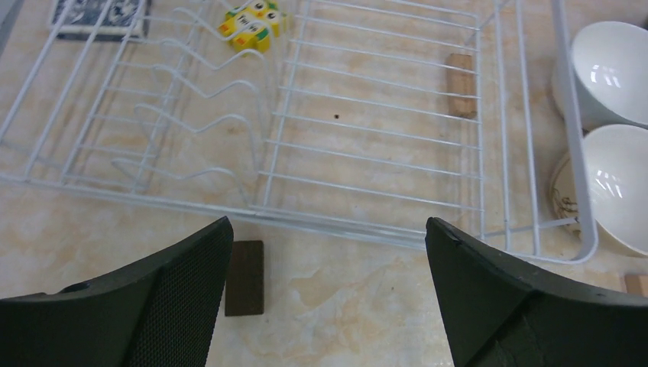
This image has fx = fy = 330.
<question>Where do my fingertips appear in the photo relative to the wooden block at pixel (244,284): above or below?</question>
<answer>In the photo, the fingertips are above the wooden block at pixel (244,284).</answer>
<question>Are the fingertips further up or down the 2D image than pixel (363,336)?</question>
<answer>The fingertips are further up in the 2D image.</answer>
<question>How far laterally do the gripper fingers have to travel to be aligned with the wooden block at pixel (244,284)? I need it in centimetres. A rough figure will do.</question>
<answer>Approximately 7cm to the left.</answer>
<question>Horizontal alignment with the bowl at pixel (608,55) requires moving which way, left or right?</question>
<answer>Right, as far as I can tell.</answer>
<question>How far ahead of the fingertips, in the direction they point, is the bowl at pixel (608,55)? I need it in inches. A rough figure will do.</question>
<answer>About 10in.</answer>
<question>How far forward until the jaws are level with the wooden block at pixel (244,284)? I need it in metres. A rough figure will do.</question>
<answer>About 0.03m, forward only.</answer>
